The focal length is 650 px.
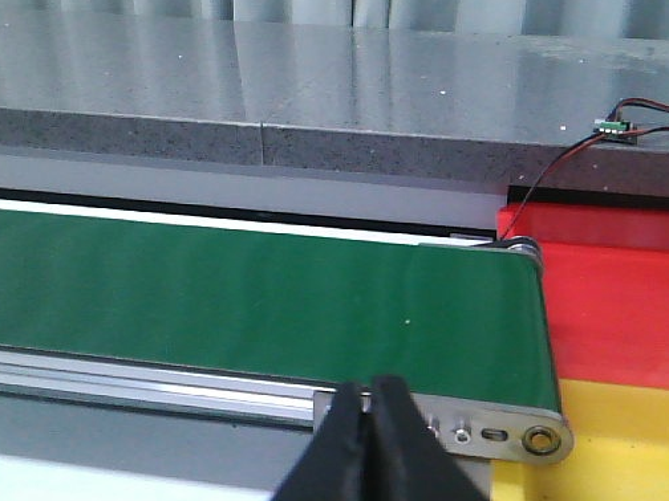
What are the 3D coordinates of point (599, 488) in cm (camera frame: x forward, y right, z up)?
(32.6, 13.3, -12.0)

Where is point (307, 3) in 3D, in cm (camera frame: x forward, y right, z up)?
(113.0, -4.6, 42.4)

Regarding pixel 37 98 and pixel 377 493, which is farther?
pixel 37 98

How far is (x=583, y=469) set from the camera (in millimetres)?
337

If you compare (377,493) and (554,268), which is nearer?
(377,493)

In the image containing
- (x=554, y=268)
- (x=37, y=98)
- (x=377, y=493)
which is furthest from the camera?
(x=37, y=98)

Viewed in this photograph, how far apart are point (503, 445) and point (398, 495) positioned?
22.5 centimetres

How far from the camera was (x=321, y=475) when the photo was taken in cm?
8.2

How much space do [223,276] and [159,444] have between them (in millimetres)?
99

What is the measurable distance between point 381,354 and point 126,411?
159 mm

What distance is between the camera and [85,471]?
0.346m

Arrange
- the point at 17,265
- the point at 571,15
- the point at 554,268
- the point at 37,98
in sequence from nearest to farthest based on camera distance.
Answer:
the point at 17,265 < the point at 554,268 < the point at 37,98 < the point at 571,15

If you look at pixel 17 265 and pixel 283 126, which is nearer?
pixel 17 265

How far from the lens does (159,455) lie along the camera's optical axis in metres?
0.354

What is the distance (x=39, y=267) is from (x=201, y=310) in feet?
0.380

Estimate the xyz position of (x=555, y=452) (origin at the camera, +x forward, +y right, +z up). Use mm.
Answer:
(281, 96, -88)

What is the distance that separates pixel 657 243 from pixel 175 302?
0.411m

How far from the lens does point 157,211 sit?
659mm

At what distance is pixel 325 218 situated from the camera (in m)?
0.625

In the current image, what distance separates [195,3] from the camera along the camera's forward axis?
117.5 centimetres

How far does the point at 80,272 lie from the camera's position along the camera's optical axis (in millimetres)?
392

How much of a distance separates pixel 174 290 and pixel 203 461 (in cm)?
9.4

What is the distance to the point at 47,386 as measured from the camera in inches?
12.84
